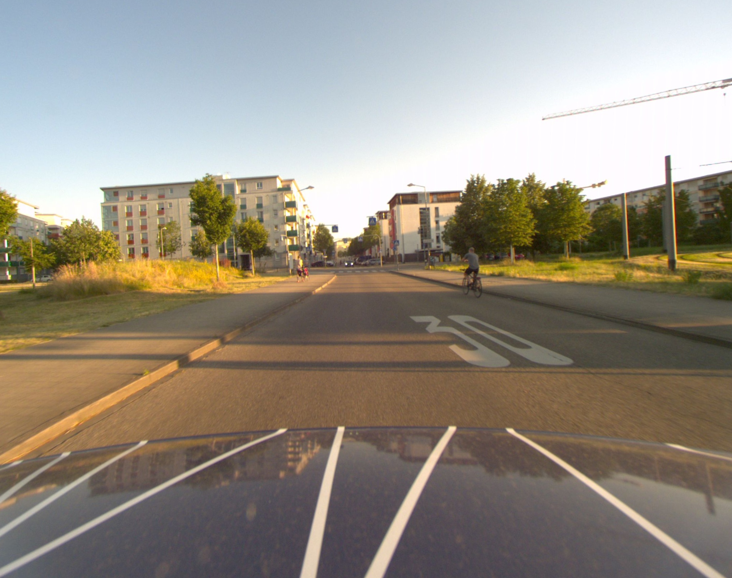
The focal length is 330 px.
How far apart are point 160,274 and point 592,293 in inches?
782

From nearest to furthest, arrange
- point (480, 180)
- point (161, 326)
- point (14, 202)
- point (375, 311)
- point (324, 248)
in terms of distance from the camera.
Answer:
point (161, 326) < point (375, 311) < point (14, 202) < point (480, 180) < point (324, 248)

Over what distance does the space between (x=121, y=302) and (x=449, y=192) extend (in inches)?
2680

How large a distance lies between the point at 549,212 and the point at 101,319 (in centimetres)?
3840

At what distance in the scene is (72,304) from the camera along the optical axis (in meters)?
12.2

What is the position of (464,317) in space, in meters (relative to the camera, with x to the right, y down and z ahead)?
(2.51, 0.71, 8.81)

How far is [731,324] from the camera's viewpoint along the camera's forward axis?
687 centimetres

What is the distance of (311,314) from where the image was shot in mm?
9981

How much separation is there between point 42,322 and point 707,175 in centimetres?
12211

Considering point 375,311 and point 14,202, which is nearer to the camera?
point 375,311

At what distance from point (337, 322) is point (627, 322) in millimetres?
6367

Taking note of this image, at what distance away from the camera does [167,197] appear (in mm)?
61793

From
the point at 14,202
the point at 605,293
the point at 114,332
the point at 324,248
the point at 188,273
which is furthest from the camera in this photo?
the point at 324,248

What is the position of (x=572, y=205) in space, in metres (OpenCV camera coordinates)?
(20.53, -8.46, 34.06)

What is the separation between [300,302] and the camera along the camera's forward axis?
39.5ft

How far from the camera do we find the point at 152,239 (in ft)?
203

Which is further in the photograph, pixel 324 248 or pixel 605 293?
pixel 324 248

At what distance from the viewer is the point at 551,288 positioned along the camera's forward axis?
13676 millimetres

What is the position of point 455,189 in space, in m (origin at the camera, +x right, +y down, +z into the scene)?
(19.12, -21.54, 71.04)

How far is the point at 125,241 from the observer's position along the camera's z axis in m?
61.9

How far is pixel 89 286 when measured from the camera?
1290cm

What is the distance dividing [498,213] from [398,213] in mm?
40401

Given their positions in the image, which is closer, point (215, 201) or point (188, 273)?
point (215, 201)
